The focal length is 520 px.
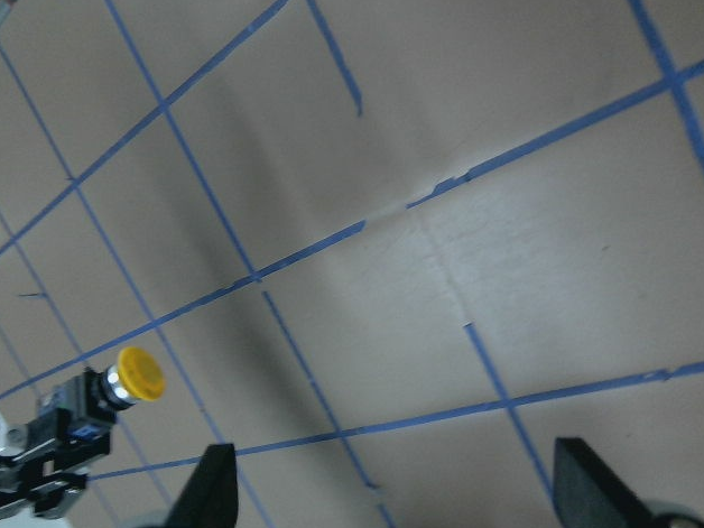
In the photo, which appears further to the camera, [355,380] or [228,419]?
[228,419]

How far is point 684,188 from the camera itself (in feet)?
1.363

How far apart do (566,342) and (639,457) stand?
0.445ft

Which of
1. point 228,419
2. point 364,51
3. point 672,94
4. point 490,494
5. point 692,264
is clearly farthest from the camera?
point 228,419

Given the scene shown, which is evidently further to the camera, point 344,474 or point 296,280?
point 344,474

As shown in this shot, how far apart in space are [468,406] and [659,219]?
10.96 inches

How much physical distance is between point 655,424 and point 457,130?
33.3 cm

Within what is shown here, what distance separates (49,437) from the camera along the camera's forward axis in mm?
383

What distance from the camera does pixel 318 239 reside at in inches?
23.80

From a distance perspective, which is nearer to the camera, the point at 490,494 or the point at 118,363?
the point at 118,363

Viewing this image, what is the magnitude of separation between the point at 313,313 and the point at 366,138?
229 millimetres

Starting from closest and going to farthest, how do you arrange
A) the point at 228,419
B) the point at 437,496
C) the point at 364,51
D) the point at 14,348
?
the point at 364,51 < the point at 437,496 < the point at 228,419 < the point at 14,348

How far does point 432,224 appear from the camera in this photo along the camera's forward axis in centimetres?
53.1

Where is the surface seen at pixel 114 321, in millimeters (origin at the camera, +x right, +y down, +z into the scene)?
(-390, 94, 858)

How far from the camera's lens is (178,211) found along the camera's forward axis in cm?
69.9

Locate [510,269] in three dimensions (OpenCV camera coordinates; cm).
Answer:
(15.4, 0.5, 50.6)

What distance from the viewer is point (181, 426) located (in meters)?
0.872

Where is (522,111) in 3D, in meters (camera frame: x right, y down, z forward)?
(0.149, -0.133, 0.454)

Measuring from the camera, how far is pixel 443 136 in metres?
0.494

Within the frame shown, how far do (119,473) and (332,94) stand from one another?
0.889 metres

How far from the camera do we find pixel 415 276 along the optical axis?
22.05 inches

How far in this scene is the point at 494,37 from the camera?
445mm

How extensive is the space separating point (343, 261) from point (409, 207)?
0.108m
